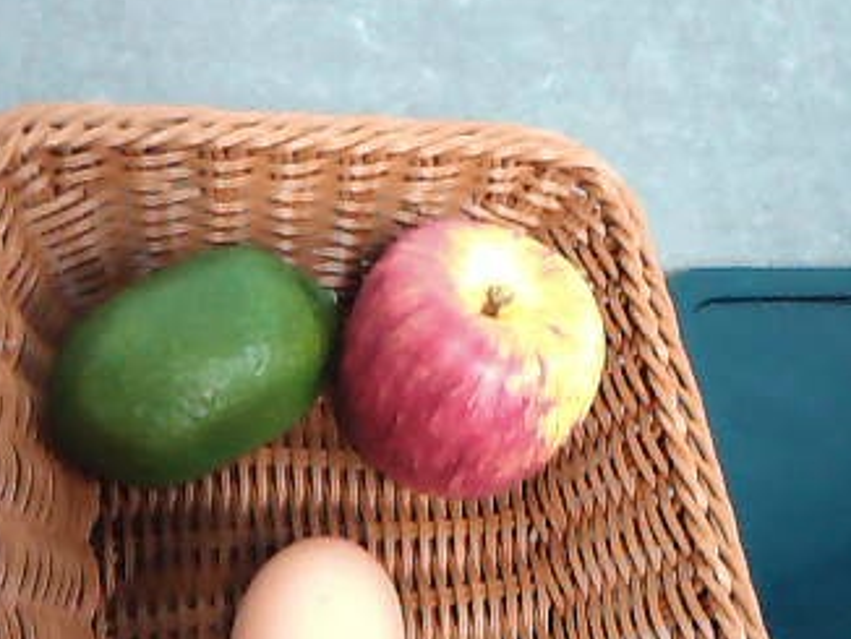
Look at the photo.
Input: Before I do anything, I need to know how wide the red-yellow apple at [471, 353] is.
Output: The red-yellow apple at [471, 353] is approximately 6.6 cm in width.
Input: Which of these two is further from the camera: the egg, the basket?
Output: Of the egg and the basket, the more distant from the viewpoint is the basket.
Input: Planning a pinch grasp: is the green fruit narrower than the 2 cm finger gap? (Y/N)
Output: N
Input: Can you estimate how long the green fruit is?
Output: Physically, the green fruit is about 8.3 cm in length.
